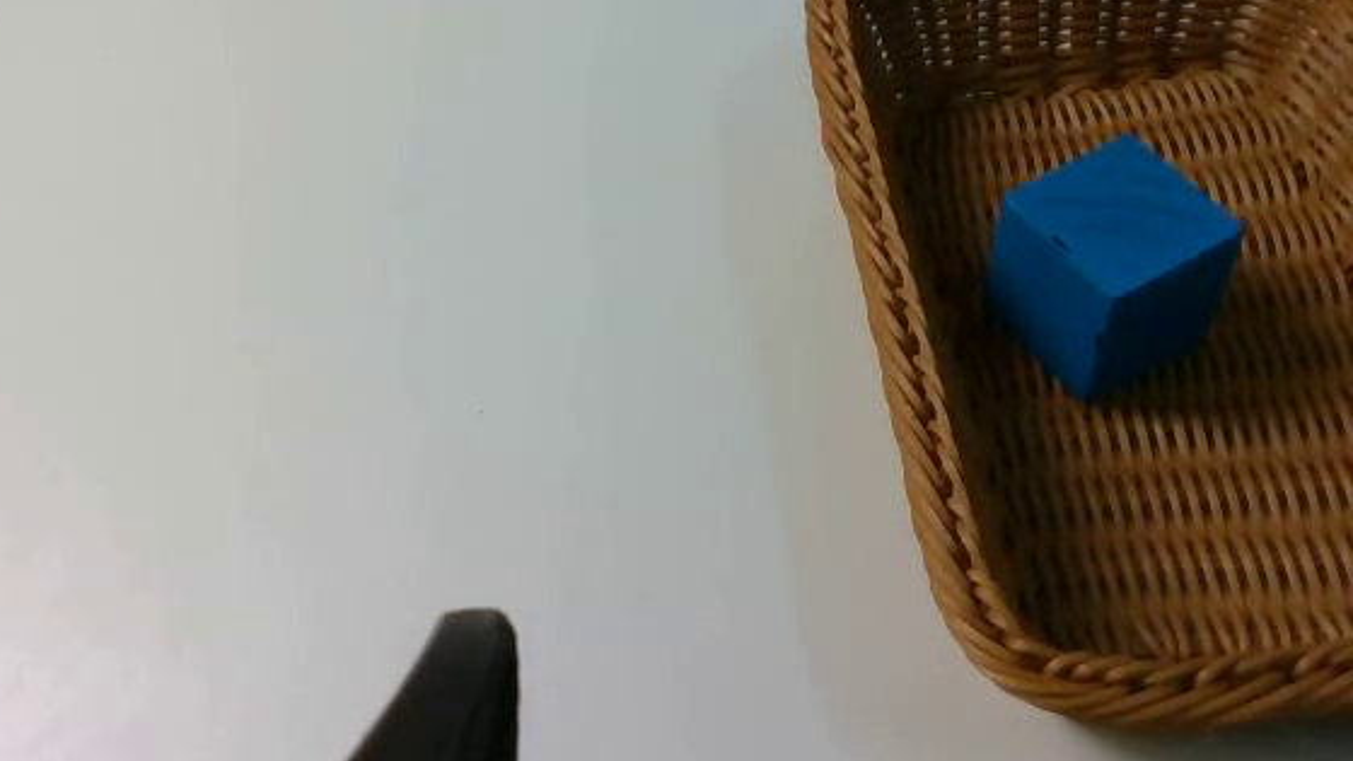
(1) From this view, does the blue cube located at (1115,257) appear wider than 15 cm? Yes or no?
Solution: No
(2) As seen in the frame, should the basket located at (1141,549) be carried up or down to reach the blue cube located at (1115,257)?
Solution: Up
